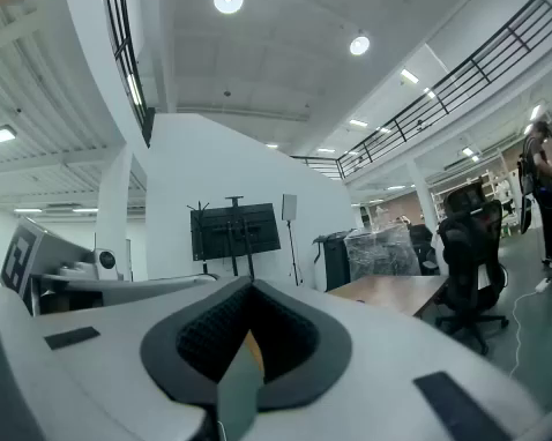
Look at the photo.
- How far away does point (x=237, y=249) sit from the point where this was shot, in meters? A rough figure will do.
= 2.2
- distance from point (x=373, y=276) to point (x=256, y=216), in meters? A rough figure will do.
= 1.6
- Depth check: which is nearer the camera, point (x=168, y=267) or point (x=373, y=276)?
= point (x=373, y=276)
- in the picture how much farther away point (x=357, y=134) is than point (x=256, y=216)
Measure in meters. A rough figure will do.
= 4.6
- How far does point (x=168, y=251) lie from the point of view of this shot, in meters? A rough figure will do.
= 2.1
